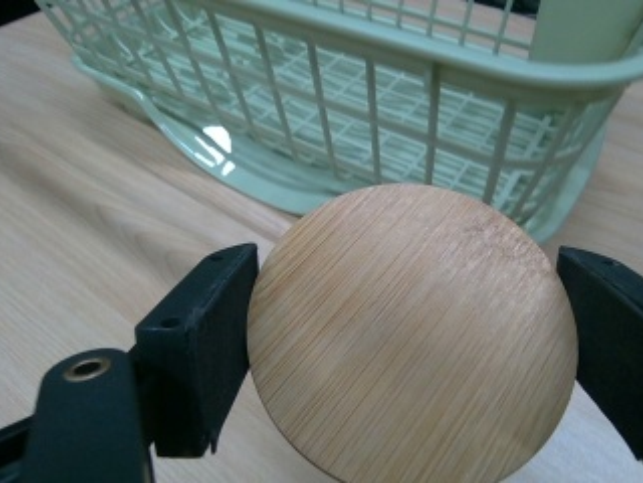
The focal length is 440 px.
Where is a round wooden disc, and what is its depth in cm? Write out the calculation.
Location: (412, 341)
Edges: (248, 333), (573, 333)
Size in the image = 573 - 248 = 325 px
Real size ≈ 6.1 cm
Distance from the camera = focal length · real size / size in the image = 440 · 6.1 / 325 = 8.3 cm
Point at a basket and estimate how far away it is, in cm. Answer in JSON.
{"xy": [485, 125], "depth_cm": 34.5}
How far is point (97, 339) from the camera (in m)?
0.248
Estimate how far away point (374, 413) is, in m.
0.074
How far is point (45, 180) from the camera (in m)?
0.329
